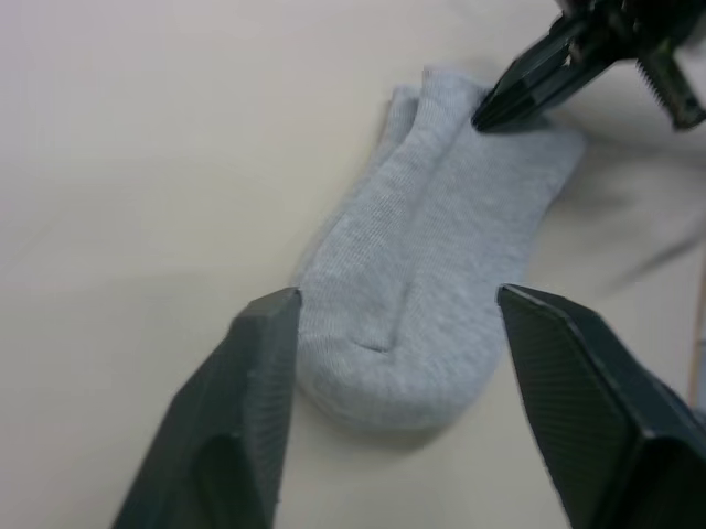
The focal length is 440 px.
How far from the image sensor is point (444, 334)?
151 millimetres

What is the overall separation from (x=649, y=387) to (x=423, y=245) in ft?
0.388

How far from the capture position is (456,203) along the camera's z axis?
0.188 meters

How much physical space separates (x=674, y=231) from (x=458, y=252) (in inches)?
5.30

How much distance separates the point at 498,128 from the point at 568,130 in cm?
4.8

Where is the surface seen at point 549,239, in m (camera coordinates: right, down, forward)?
(0.091, -0.011, 0.198)

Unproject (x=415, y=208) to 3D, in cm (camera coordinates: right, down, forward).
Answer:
(2.6, -2.3, 17.9)

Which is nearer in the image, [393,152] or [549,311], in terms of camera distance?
[549,311]

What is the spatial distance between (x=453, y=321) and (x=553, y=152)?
117mm

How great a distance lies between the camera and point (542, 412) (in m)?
0.077

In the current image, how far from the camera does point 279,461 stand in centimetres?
7.4

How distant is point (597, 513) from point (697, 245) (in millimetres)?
223

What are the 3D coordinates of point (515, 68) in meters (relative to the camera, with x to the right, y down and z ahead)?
(0.078, -0.092, 0.203)

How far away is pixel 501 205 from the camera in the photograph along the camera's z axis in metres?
0.194

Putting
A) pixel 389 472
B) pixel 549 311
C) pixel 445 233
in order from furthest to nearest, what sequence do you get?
pixel 445 233
pixel 389 472
pixel 549 311

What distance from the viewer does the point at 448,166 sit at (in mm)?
194

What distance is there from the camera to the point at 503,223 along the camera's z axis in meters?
0.192

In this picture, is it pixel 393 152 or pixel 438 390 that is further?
pixel 393 152

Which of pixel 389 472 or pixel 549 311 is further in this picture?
pixel 389 472

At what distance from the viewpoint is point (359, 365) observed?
13.3 cm

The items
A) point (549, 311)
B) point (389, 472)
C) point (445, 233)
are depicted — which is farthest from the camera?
point (445, 233)

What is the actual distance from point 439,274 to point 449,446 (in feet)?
0.204

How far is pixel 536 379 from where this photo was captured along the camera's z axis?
3.16 inches
